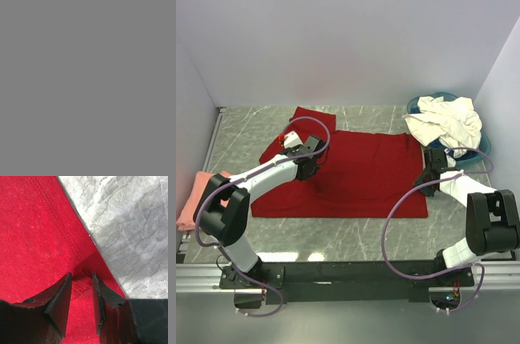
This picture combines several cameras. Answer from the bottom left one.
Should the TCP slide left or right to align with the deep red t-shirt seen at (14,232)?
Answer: left
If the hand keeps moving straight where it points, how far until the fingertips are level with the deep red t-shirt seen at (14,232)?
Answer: 40 mm
